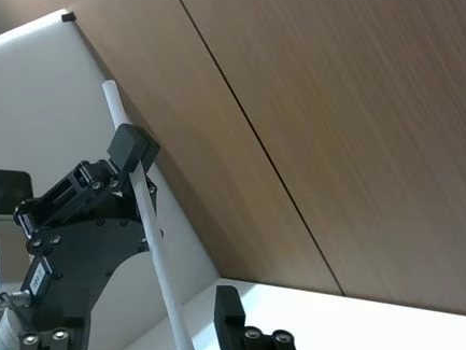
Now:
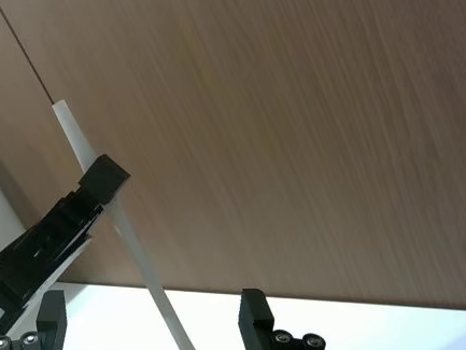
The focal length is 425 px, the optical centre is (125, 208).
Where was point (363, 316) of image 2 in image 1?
out of view
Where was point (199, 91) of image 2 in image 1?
[436, 64]
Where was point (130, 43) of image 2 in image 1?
[338, 15]
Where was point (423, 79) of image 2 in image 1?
out of view
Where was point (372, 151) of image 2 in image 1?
out of view
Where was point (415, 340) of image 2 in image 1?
out of view
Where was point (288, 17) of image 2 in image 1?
out of view
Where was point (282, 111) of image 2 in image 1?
out of view
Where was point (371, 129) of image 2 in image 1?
out of view
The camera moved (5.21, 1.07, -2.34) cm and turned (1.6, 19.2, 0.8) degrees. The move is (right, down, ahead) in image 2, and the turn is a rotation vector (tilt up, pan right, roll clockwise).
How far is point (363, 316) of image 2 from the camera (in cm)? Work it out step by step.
Same point in image 1: out of view, so can't triangulate
Depth by eye ≈ 43.3 cm
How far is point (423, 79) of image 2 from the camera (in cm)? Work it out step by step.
Same point in image 1: out of view, so can't triangulate
Depth by eye ≈ 30.8 cm
